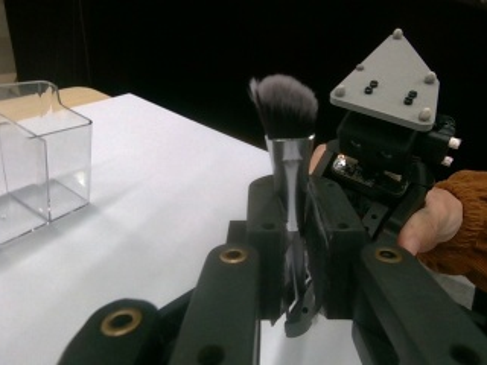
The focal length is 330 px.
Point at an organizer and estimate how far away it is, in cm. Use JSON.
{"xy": [14, 140], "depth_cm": 21.9}
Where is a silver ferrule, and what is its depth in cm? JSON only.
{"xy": [292, 174], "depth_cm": 8.6}
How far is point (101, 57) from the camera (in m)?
1.138
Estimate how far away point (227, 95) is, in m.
0.989
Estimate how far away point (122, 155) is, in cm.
39.9
